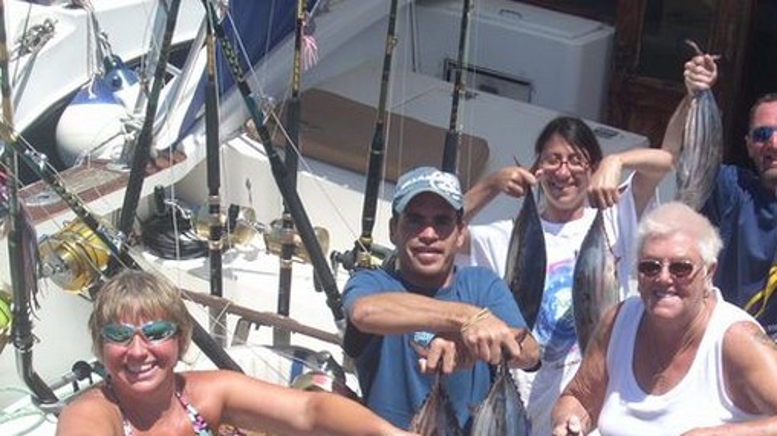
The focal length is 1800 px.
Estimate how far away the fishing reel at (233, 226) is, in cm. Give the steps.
Edge pixels: (195, 227), (259, 227)
True span ≈ 19.0 cm
Span in pixels = 259 - 195 = 64 px
Distance = focal length × true span / span in pixels = 1800 × 19.0 / 64 = 534.4 cm
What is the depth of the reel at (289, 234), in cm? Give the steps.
Edge pixels: (263, 232), (330, 247)
True span ≈ 20.0 cm
Span in pixels = √((330 - 263)² + (247 - 232)²) = 69 px
Distance = focal length × true span / span in pixels = 1800 × 20.0 / 69 = 521.7 cm
